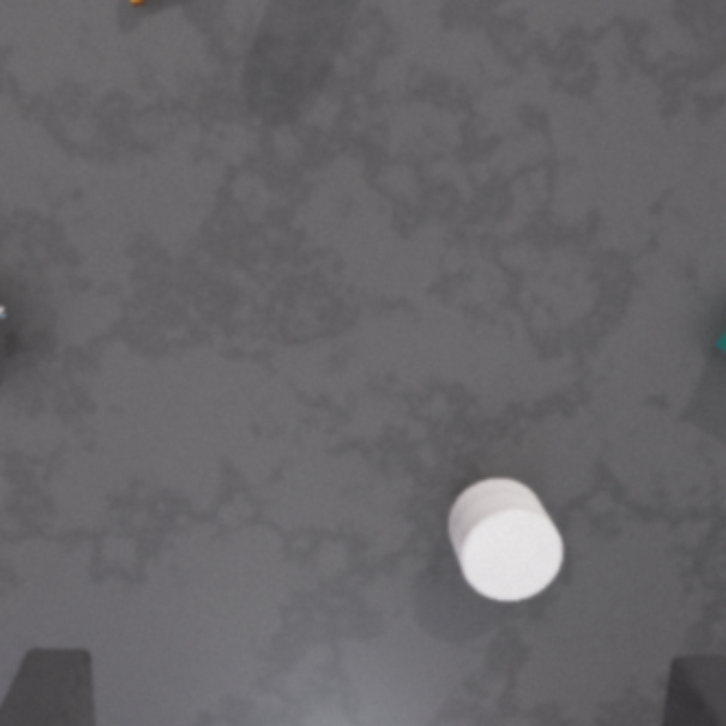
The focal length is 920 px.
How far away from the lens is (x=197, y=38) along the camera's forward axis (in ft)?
1.178

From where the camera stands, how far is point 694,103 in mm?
383

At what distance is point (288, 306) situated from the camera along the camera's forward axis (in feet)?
1.289

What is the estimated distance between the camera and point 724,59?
37.9 cm

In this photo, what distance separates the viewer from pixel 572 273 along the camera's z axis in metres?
0.399

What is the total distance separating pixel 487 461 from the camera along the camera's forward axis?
16.59 inches

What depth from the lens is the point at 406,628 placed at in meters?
0.443

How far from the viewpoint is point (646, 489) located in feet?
1.417
